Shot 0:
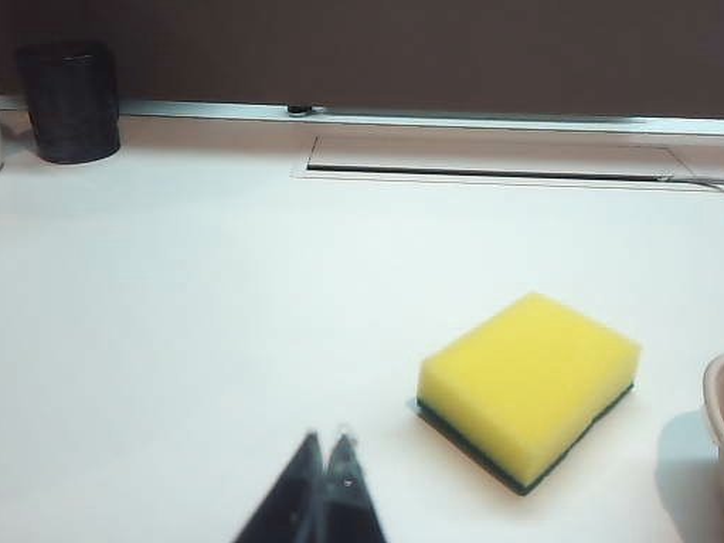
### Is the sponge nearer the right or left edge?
Right.

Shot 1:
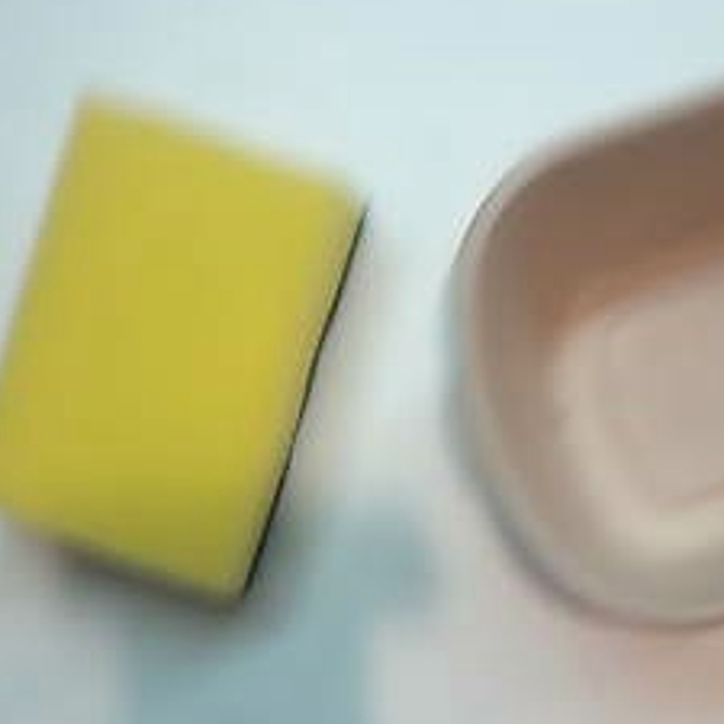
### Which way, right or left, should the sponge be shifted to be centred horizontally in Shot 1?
Right.

